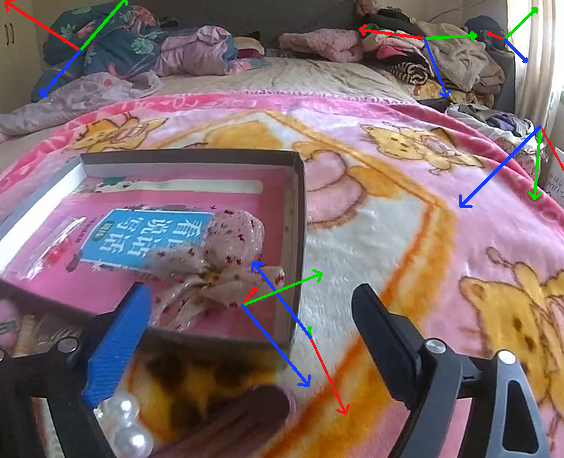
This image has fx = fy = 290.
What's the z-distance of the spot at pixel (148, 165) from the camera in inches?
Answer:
The spot at pixel (148, 165) appears at a camera distance of 12.7in.
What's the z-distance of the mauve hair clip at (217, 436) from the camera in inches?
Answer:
The depth of the mauve hair clip at (217, 436) is 4.8in.
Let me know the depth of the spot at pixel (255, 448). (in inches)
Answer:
The z-distance from the camera to the spot at pixel (255, 448) is 4.9in.
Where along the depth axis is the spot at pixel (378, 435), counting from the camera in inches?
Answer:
The spot at pixel (378, 435) is at a depth of 4.9in.
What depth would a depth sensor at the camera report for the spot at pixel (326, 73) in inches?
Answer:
The image puts the spot at pixel (326, 73) at a depth of 40.5in.
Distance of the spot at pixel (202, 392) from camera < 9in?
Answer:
Yep
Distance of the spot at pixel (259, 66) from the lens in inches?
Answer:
The spot at pixel (259, 66) sits 45.8in from the camera.
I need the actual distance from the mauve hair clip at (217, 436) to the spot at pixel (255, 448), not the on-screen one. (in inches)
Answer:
The vector from the mauve hair clip at (217, 436) to the spot at pixel (255, 448) has a length of 0.9in.
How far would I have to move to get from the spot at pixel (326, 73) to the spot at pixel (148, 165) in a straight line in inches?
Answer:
The segment joining the spot at pixel (326, 73) and the spot at pixel (148, 165) has a length of 37.9in.
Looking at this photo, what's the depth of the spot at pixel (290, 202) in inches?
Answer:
The spot at pixel (290, 202) lies at roughly 11.5in from the camera.
